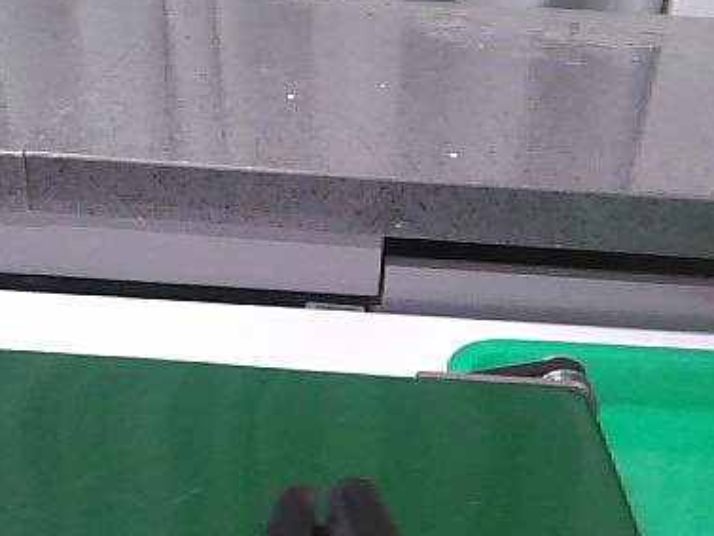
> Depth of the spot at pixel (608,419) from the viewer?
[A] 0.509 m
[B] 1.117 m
[A]
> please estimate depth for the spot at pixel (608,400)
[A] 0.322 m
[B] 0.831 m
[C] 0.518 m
[C]
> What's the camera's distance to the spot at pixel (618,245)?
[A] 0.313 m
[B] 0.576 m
[B]
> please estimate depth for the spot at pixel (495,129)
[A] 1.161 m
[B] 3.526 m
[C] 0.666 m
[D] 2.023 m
[C]
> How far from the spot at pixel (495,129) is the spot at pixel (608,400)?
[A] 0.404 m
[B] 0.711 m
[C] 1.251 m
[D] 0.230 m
[D]
